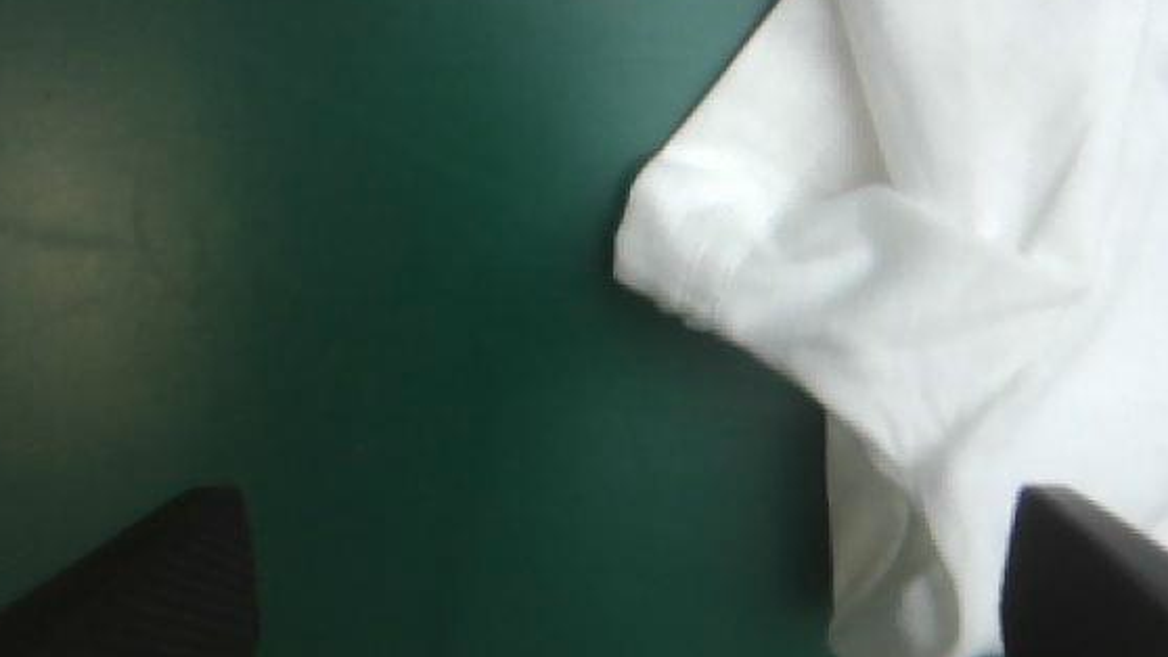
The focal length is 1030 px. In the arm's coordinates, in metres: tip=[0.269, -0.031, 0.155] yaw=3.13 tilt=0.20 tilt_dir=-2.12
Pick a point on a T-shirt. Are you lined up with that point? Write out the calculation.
T-shirt: pixel (986, 191)
Spot straight below the gripper: (591, 378)
Gap right in the image ~ 0.064 m
Gap up in the image ~ 0.036 m
Image right, in the arm's axes = (cos(yaw), sin(yaw)) = (cos(3.13), sin(3.13)) = (-1.000, 0.012)
Image up, in the arm's axes = (-sin(yaw), cos(yaw)) = (-0.012, -1.000)
Move = gap right * image right + gap up * image up = 0.064 * (-1.000, 0.012) + 0.036 * (-0.012, -1.000) = (-0.064, -0.035) m
Target = tip + move = (0.269, -0.031) + (-0.064, -0.035) = (0.205, -0.066) m
Distance to move = sqrt((-0.064)**2 + (-0.035)**2) = 0.073 m
Lined up (within 0.02 m)? 0.073 >= 0.02, so no
